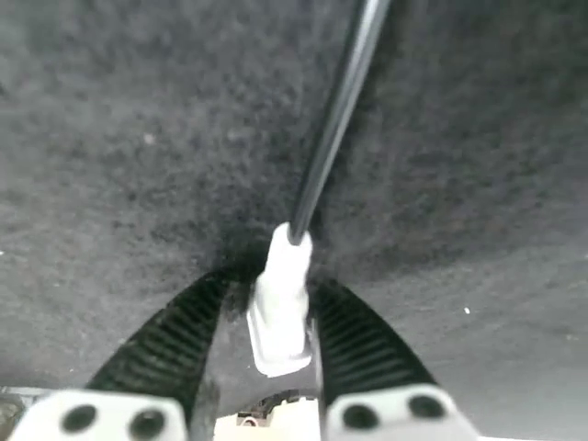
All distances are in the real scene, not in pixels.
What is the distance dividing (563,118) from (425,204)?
0.031 m

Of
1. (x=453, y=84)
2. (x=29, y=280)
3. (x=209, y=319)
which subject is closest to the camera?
(x=453, y=84)

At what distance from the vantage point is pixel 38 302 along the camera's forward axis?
0.157 m

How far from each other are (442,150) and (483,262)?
4.5cm

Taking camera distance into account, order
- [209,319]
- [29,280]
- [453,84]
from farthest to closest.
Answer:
[29,280] → [209,319] → [453,84]

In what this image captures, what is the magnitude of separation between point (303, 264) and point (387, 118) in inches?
1.83

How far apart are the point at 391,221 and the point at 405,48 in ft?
0.149

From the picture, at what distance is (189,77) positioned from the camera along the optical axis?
0.240 ft

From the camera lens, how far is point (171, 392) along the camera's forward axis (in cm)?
8.2

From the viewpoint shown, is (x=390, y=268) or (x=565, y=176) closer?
(x=565, y=176)

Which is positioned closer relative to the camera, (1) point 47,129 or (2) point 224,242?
(1) point 47,129

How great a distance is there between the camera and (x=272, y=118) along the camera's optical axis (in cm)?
7.9

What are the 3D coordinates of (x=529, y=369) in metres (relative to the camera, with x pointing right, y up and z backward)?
(0.099, -0.064, -0.173)

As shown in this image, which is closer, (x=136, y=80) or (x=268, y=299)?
(x=136, y=80)

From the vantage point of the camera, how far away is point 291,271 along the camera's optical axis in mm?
110

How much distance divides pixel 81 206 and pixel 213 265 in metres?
0.039

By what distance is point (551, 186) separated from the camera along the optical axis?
0.088 m

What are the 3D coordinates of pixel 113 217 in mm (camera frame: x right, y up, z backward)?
(-46, -1, -109)

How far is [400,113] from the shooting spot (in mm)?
76

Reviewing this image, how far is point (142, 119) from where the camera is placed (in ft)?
0.268

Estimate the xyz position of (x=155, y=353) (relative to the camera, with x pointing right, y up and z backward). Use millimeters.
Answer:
(-29, -30, -91)

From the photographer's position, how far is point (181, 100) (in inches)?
3.04

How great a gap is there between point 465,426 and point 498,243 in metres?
0.047
